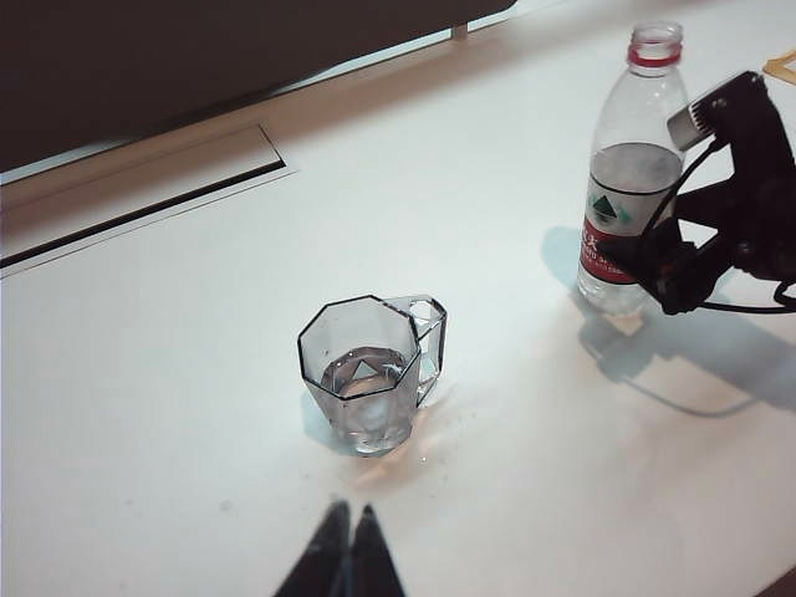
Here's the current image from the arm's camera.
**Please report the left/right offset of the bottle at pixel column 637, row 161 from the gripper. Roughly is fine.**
right: 16 cm

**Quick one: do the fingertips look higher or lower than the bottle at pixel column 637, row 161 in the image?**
lower

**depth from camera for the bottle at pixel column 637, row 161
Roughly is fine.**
38 cm

